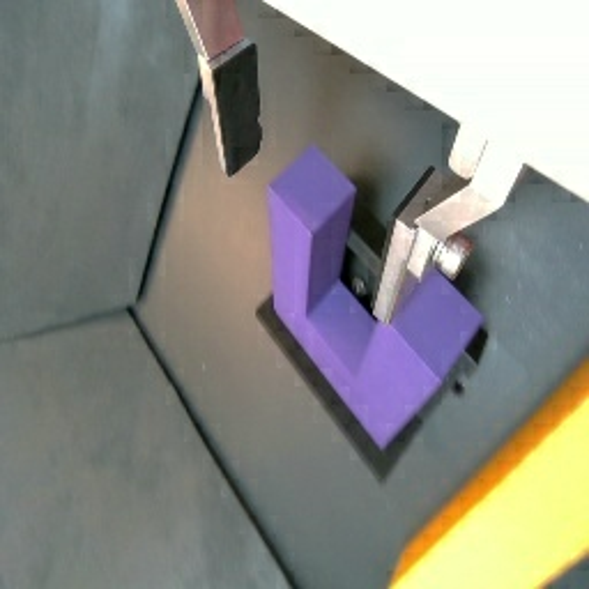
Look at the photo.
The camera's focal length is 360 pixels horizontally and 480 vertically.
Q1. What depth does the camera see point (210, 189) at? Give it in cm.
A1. 32.0 cm.

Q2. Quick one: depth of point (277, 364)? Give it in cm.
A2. 30.0 cm.

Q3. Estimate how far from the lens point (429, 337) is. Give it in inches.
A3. 5.6 in.

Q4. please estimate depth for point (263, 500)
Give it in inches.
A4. 12.9 in.

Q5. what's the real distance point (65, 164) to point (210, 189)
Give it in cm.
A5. 13.6 cm.

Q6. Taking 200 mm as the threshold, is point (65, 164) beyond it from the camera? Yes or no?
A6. Yes.

